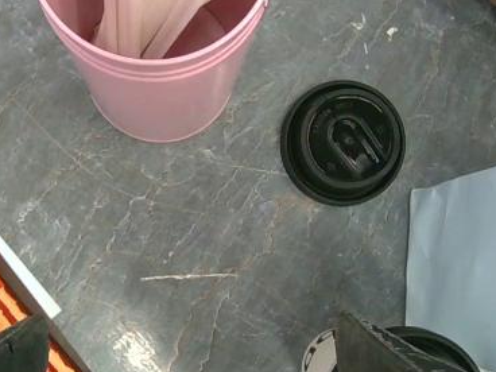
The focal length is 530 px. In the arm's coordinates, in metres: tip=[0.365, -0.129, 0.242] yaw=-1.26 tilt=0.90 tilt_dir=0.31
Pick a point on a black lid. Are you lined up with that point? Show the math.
Black lid: at (343, 131)
Spot straight below the gripper: (192, 290)
Error right in the image ≈ 0.105 m
Error up in the image ≈ 0.110 m
Image right, in the arm's axes = (cos(yaw), sin(yaw)) = (cos(-1.26), sin(-1.26)) = (0.306, -0.952)
Image up, in the arm's axes = (-sin(yaw), cos(yaw)) = (0.952, 0.306)
Move = error right × image right + error up × image up = 0.105 × (0.306, -0.952) + 0.110 × (0.952, 0.306) = (0.137, -0.066) m
Goal = tip + move = (0.365, -0.129) + (0.137, -0.066) = (0.502, -0.195) m
Length of the move = √(0.137² + (-0.066)²) = 0.152 m
Lined up (within 0.02 m)? 0.152 ≥ 0.02, so no
